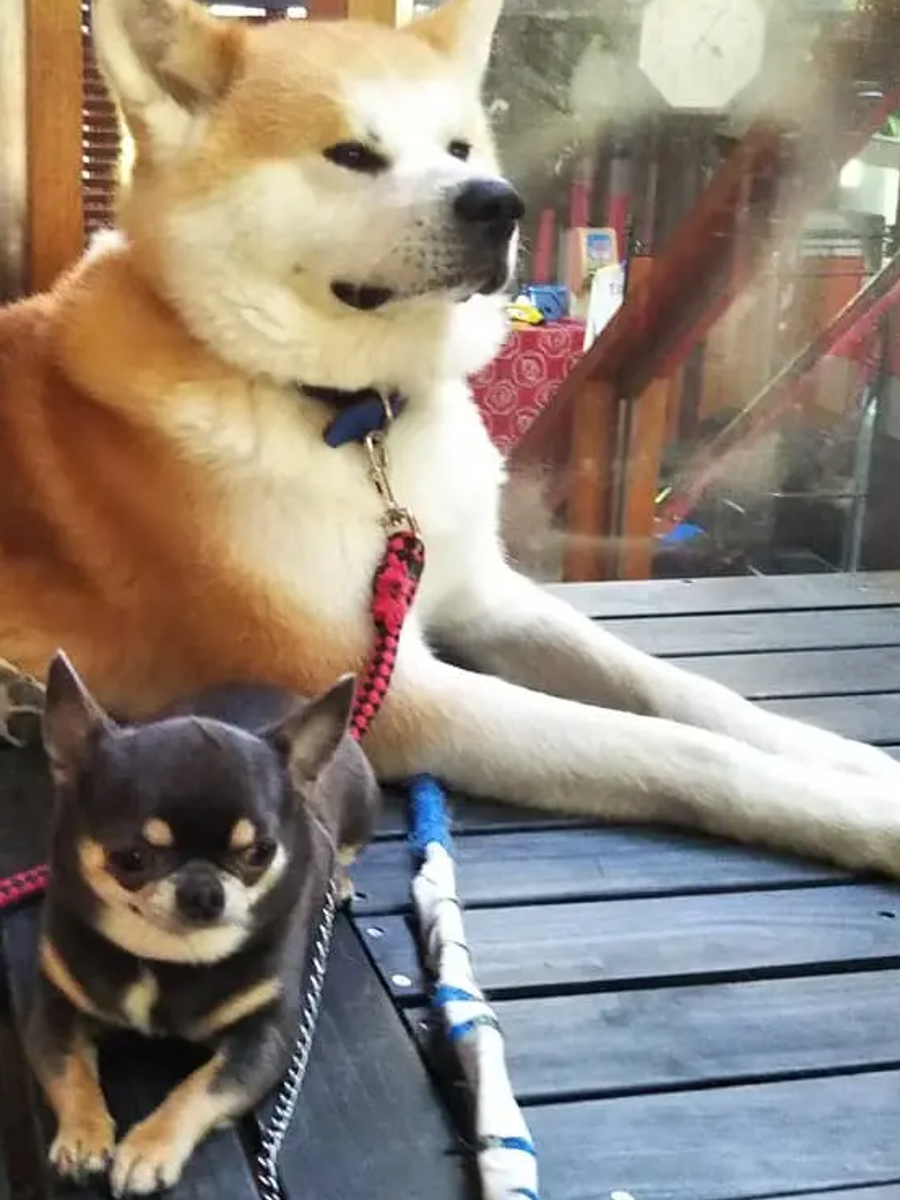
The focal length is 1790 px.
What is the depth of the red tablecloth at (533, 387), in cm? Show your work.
Endpoints: (579, 323), (491, 438)
Real size ≈ 30.6 cm
Size in the image = √((579 - 491)² + (438 - 323)²) = 145 px
Depth = focal length × real size / size in the image = 1790 × 30.6 / 145 = 377.8 cm
